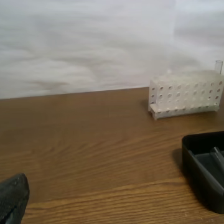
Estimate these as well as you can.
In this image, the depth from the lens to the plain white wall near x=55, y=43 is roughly 555 millimetres.
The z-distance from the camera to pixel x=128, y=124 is 468 millimetres.
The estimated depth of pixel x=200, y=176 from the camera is 289 millimetres.
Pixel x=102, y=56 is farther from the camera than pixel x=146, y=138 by 173 millimetres.
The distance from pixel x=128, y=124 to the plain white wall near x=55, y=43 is 300 millimetres.
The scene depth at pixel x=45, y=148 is 404 millimetres.
